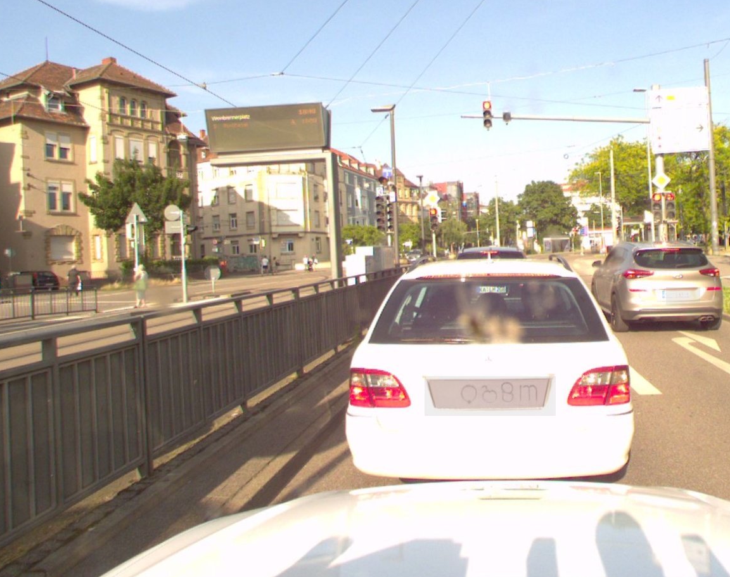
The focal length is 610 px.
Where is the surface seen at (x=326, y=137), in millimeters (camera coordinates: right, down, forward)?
(-469, -2107, 8871)

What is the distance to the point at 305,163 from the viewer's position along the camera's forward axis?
29.5 feet

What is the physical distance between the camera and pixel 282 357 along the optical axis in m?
6.39

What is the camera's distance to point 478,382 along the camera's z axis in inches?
134

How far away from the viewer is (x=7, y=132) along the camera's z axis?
49942mm

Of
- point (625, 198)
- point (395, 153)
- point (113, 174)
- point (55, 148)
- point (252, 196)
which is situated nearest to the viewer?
point (395, 153)

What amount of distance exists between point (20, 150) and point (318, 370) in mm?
49416

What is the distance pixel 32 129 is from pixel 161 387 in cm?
5222

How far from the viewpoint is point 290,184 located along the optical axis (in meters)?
78.1

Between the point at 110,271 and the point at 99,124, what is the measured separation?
11134mm

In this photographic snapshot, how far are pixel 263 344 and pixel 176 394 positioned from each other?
1.52 meters

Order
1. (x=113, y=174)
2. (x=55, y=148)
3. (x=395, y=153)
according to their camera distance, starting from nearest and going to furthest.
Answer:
1. (x=395, y=153)
2. (x=113, y=174)
3. (x=55, y=148)

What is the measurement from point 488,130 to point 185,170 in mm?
43885

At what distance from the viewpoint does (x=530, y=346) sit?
3338mm

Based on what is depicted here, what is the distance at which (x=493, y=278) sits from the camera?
145 inches

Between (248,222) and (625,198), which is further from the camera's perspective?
(248,222)

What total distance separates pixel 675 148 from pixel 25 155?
153 feet

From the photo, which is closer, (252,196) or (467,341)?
(467,341)

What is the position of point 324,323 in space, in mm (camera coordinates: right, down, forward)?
(-417, 415, 7803)

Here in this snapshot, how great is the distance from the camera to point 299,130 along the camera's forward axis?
8838 mm

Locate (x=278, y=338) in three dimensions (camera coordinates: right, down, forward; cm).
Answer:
(-76, 47, 632)

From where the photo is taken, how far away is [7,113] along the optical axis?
162 feet

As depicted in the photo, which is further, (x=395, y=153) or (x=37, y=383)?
(x=395, y=153)
